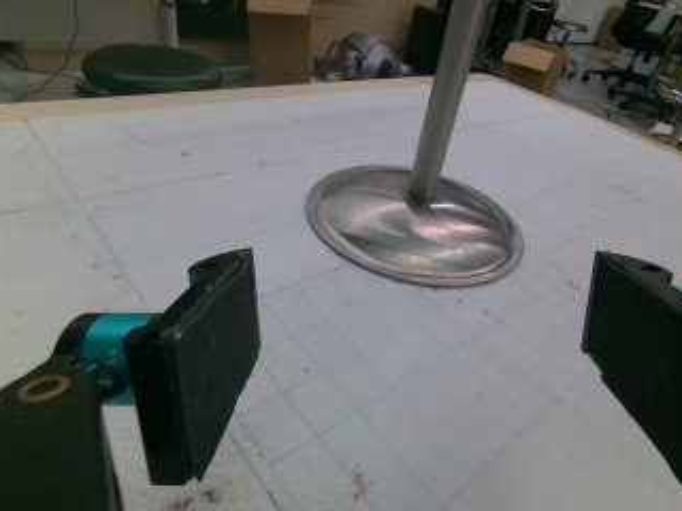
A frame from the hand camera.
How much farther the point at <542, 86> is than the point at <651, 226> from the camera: 237.6 cm.
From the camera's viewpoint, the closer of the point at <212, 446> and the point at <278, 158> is the point at <212, 446>.
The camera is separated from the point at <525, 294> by 26.3 cm.
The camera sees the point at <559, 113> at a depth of 58.4 cm.
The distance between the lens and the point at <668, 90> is 191.1 cm.
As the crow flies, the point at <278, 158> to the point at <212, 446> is 30.8 cm.
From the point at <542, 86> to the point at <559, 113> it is 249.6 cm.
